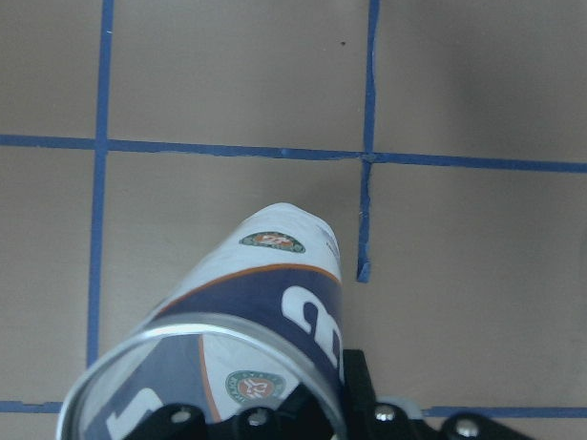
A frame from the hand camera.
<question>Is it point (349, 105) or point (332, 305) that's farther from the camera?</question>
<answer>point (349, 105)</answer>
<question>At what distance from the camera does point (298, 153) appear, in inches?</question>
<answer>16.0 in</answer>
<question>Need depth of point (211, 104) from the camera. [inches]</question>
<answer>16.0 in</answer>
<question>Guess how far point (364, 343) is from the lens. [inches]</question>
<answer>16.1 in</answer>
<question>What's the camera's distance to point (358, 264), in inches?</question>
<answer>16.0 in</answer>
